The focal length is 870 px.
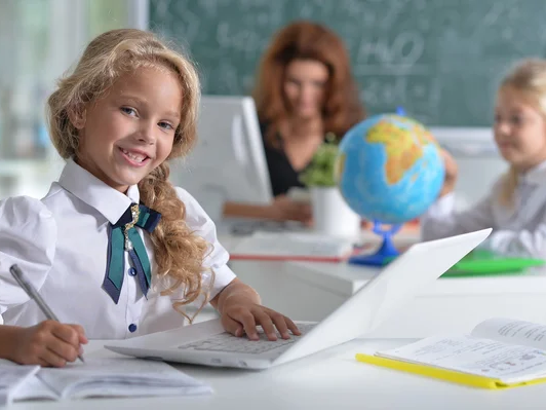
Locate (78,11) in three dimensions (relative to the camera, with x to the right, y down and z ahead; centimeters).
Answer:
(-122, -121, 548)

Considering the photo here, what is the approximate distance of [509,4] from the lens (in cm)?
494

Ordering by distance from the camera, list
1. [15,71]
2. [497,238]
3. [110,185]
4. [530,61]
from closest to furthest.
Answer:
[110,185]
[497,238]
[530,61]
[15,71]

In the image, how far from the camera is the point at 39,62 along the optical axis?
598 centimetres

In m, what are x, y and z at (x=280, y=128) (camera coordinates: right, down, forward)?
(0.03, -0.34, 3.87)

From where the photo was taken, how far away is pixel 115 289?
1.37 meters

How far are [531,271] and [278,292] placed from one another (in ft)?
2.18

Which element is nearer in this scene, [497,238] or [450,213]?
[497,238]

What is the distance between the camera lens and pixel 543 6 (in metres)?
4.96

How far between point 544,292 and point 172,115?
1135 millimetres

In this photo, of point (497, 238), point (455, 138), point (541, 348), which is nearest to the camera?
point (541, 348)

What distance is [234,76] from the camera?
4.85m

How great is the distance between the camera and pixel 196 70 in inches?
59.8

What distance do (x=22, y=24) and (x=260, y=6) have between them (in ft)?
6.57

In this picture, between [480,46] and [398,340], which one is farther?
[480,46]

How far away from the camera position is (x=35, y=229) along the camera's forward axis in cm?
123

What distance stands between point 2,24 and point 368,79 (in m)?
2.65

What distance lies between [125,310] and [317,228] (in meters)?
1.70

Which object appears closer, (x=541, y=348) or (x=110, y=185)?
(x=541, y=348)

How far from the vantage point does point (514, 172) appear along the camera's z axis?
290 cm

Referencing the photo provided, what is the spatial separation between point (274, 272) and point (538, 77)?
1106 mm

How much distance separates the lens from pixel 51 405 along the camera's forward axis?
89 cm

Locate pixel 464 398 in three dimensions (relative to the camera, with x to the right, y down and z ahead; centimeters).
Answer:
(21, 21, 97)
